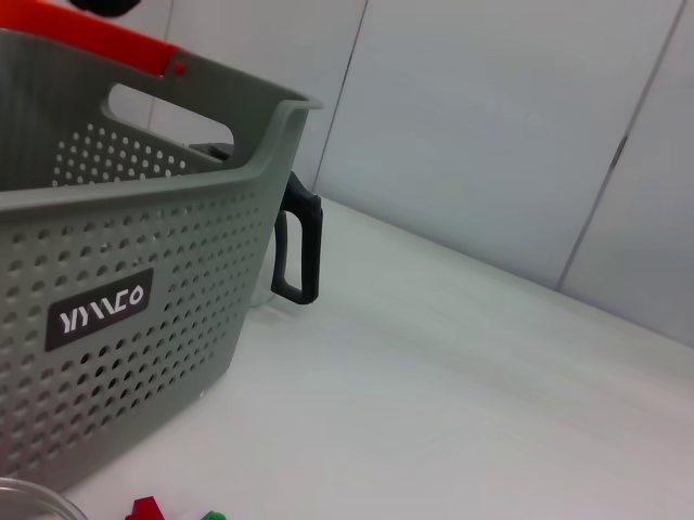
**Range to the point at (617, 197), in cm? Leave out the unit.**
84.9

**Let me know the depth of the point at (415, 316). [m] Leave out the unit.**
0.659

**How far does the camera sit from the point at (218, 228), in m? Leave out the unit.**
0.338

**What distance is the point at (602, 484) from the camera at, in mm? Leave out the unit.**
469

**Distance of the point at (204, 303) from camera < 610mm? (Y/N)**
Y

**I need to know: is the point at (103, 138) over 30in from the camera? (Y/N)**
N

